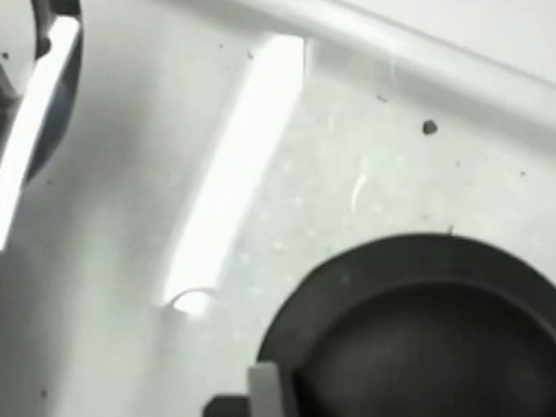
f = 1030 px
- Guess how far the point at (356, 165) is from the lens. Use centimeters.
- 34.8 cm
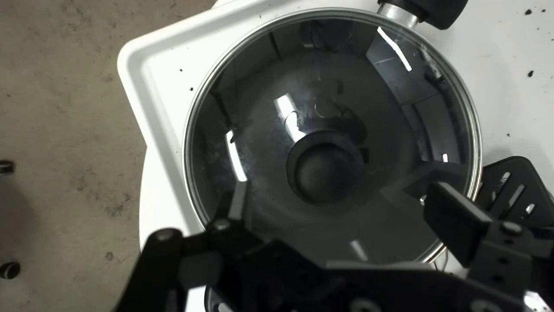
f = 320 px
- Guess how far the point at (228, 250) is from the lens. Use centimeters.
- 10.3 cm
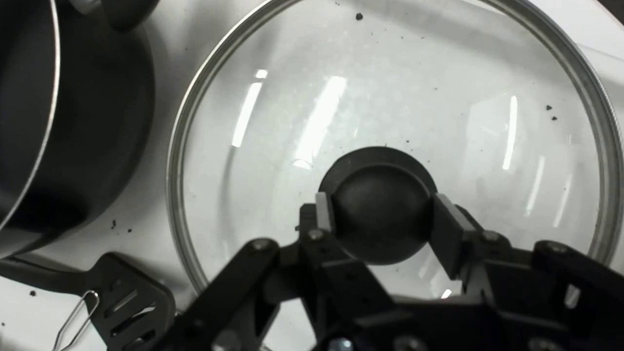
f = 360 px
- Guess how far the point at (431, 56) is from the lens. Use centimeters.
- 24.1 cm
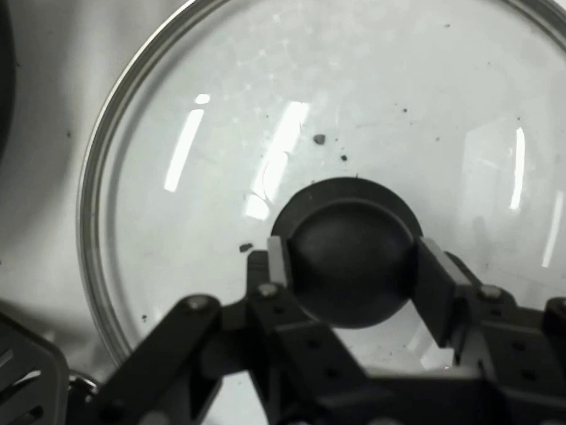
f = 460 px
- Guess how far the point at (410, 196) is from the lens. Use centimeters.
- 21.2 cm
